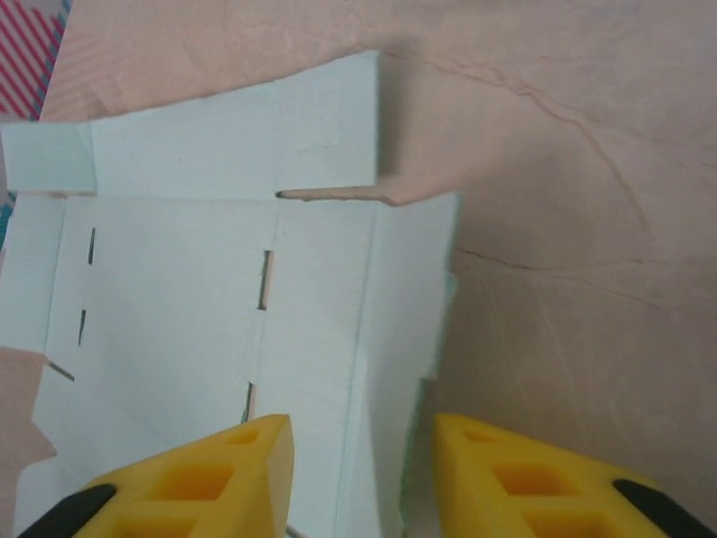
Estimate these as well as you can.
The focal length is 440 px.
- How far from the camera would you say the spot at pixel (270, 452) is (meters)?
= 0.075
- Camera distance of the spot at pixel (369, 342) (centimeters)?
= 12.1
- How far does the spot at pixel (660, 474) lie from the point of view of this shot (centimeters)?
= 8.0
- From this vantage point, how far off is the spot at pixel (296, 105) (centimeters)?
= 14.5
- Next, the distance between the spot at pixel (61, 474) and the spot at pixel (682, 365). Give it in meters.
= 0.293
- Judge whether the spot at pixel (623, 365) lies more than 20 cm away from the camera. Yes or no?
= no
